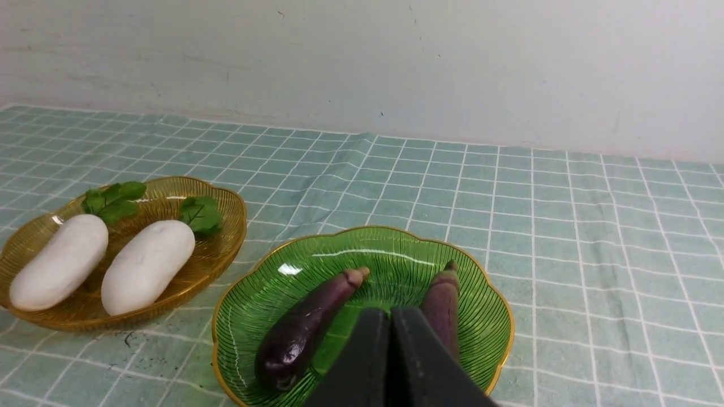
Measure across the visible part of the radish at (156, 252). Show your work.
True size: about 5.5 cm
Opposite edges: (136, 235), (178, 271)
Apparent size = sqrt((178 - 136)^2 + (271 - 235)^2) = 55 px
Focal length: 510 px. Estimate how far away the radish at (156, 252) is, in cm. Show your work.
Depth = focal length * true size / apparent size = 510 * 5.5 / 55 = 51.0 cm
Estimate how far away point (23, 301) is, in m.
0.465
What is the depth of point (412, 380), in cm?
8.3
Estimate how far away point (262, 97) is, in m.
0.862
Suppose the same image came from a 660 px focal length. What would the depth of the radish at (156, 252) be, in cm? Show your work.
Depth = focal length * true size / apparent size = 660 * 5.5 / 55 = 66.0 cm
